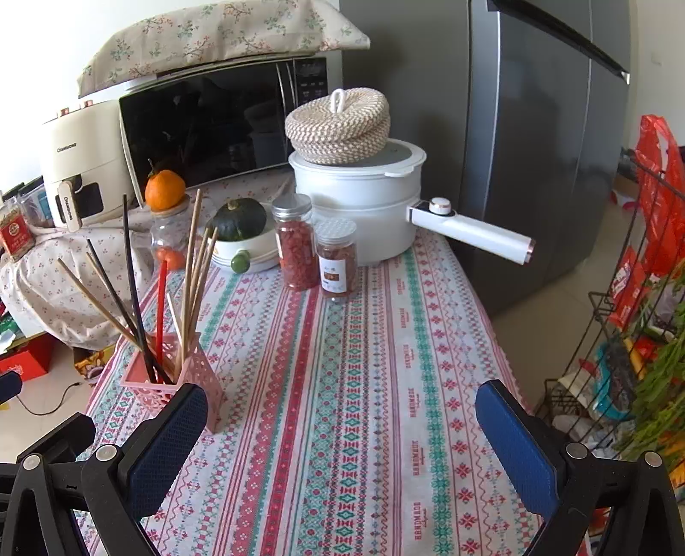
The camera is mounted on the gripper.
(1) Camera distance of the surface at (174,362)? Tell me briefly.
Solution: Roughly 32.4 cm.
(2) The surface at (141,177) is how far from the surface at (156,255)? Tell me briefly.
Solution: It's about 17.0 cm.
(3) Give me the range from the camera to the surface at (156,255). Tell me briefly.
Solution: 58.2 cm, roughly.
